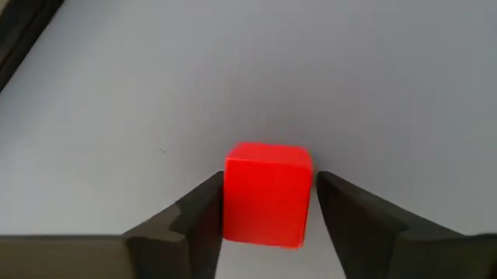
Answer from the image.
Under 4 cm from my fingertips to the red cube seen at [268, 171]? yep
